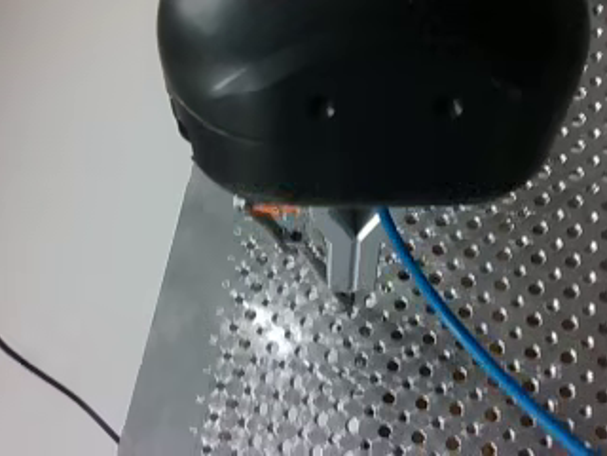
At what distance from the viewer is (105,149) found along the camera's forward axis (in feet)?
4.151

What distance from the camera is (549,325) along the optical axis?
34.5 centimetres

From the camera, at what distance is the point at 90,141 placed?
4.229 feet

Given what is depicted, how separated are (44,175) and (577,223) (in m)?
1.191

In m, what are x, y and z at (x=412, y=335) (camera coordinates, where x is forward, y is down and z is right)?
(0.362, 0.068, 0.069)

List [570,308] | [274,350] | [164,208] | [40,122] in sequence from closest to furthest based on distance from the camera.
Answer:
[570,308] < [274,350] < [164,208] < [40,122]

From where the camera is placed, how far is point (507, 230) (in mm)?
373

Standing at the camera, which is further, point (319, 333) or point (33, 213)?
point (33, 213)

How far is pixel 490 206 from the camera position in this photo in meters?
0.380

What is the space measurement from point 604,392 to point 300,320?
185mm

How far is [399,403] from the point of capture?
35.0 centimetres

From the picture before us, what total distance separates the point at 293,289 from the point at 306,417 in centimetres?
8.3

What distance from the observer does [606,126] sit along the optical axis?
0.381m

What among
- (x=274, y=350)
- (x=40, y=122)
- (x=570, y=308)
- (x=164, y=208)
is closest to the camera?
(x=570, y=308)

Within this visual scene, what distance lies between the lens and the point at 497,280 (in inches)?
14.29

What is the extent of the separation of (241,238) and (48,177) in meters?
1.014

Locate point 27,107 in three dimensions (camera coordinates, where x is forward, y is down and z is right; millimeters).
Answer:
(1385, -286, -655)

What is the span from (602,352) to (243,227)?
0.800ft

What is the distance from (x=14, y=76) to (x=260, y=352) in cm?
133.5

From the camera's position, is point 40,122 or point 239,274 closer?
point 239,274

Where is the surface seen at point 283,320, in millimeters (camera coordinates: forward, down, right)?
(386, 62, -13)

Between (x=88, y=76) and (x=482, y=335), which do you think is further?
(x=88, y=76)

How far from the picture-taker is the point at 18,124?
136.7 cm
